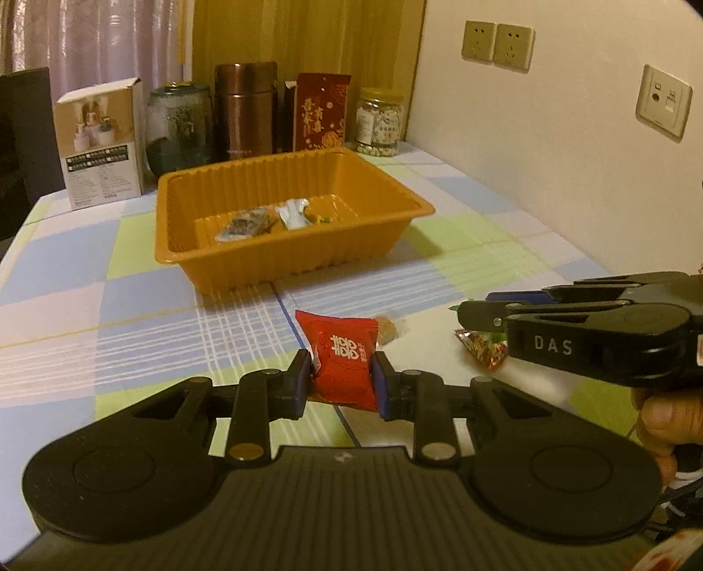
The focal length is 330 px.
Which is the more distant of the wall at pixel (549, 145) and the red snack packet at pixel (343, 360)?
wall
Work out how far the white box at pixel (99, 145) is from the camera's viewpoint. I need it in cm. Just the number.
36.2
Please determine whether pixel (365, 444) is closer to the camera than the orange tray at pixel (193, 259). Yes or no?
yes
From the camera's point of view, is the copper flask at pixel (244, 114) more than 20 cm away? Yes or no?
yes
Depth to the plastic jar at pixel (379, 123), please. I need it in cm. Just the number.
60.9
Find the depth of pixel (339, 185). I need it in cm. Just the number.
46.9
